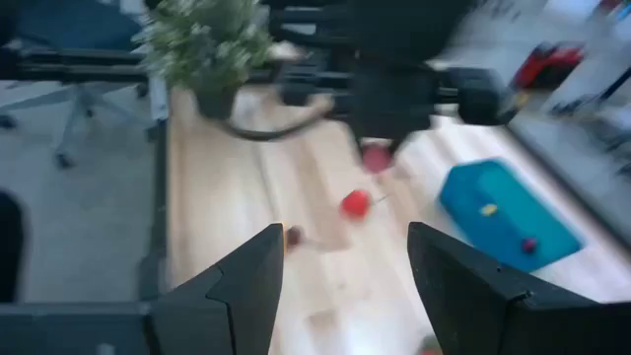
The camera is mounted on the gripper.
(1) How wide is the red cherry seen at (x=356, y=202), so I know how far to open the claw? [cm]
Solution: 4.4
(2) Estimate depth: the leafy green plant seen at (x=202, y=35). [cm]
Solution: 41.4
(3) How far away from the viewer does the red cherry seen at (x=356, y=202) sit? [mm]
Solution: 469
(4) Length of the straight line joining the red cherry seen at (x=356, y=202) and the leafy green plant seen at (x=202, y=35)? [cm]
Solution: 30.8
